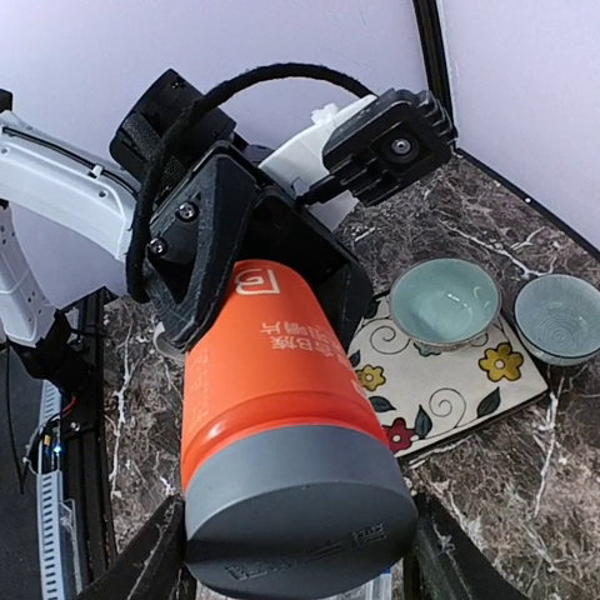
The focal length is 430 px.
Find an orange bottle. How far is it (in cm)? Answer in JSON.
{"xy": [300, 509], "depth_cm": 7.4}
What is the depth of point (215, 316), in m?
0.128
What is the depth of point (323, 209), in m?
0.214
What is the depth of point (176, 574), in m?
0.079
